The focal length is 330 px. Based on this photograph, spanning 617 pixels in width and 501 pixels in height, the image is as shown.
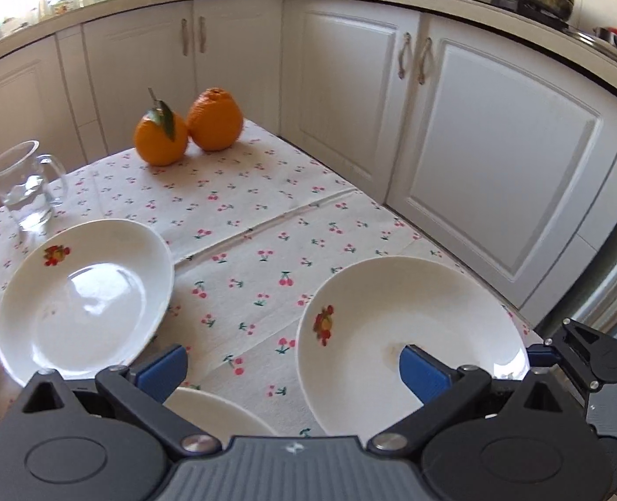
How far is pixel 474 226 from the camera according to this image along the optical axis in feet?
2.83

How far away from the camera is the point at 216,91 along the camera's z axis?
0.40 meters

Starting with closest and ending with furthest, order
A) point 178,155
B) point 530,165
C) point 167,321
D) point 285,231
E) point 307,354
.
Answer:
point 307,354 < point 167,321 < point 285,231 < point 178,155 < point 530,165

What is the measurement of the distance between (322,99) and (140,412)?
1.22 m

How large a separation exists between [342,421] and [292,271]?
0.464 feet

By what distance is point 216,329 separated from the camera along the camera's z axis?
243mm

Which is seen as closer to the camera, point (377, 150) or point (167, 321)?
point (167, 321)

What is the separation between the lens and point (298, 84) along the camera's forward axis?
1185 mm

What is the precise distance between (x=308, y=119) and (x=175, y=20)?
654mm

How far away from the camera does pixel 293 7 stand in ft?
3.22

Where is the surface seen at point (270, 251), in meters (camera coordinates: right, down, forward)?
(-0.036, 0.001, 0.308)

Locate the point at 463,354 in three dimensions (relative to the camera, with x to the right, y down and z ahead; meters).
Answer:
(0.129, 0.084, 0.238)

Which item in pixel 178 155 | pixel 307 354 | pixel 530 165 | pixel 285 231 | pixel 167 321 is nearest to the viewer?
pixel 307 354

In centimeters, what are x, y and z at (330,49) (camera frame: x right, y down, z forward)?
(8.1, -69.6, 96.9)

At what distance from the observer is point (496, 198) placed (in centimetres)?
76.5

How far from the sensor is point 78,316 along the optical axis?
0.23 meters

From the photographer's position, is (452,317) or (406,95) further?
(406,95)

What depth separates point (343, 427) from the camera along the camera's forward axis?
18.8cm

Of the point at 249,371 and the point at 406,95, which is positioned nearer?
the point at 249,371

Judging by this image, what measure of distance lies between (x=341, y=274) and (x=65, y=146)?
109.3cm

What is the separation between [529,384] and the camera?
0.234 feet

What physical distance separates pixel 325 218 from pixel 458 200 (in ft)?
2.22

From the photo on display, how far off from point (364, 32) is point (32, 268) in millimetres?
1008
